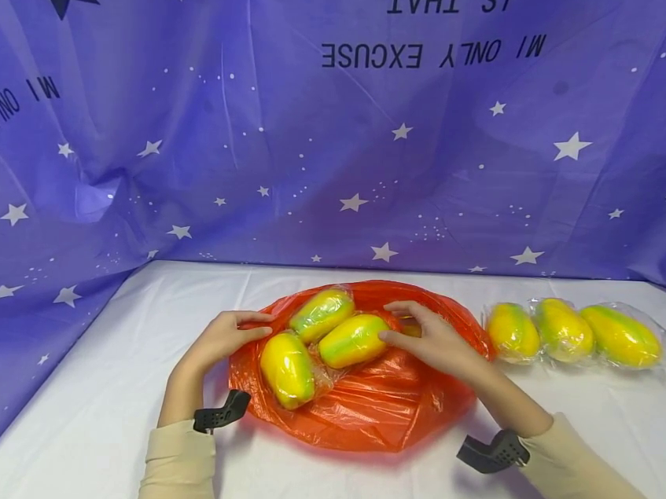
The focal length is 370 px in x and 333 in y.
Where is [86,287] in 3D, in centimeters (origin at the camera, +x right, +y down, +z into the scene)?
(-42.3, 7.2, 62.3)

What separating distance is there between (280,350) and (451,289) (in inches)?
13.53

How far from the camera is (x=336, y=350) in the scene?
514 millimetres

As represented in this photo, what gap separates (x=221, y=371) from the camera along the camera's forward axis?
1.756ft

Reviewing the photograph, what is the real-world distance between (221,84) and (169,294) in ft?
1.365

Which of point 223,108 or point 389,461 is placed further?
point 223,108

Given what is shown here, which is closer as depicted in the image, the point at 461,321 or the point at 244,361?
the point at 244,361

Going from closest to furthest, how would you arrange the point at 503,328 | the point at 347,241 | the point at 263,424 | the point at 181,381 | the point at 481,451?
1. the point at 481,451
2. the point at 181,381
3. the point at 263,424
4. the point at 503,328
5. the point at 347,241

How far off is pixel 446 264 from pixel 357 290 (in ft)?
0.650

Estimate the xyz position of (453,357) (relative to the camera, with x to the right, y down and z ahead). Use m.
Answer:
(0.130, 0.129, 0.401)

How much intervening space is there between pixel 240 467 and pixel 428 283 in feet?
1.448

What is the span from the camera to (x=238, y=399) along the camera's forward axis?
416 millimetres

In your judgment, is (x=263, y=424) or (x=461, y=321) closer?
(x=263, y=424)

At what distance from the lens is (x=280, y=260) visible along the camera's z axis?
70.7 centimetres

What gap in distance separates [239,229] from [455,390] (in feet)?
1.450

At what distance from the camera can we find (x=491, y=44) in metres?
0.422

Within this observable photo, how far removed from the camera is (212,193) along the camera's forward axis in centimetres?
60.5

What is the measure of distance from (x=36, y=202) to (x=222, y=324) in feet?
0.869

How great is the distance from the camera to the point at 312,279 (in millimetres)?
706

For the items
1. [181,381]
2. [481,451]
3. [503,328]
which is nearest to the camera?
[481,451]

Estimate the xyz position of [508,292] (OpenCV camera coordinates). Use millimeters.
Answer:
(311, 86, 662)

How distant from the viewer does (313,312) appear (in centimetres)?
55.1

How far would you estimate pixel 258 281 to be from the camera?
0.704 metres
